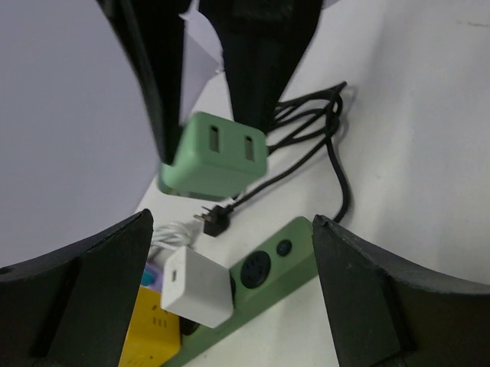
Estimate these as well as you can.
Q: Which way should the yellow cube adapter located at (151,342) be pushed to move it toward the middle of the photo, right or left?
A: right
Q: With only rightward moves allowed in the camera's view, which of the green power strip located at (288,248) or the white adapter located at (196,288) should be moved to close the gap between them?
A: the white adapter
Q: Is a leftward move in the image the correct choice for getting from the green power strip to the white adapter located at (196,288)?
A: yes
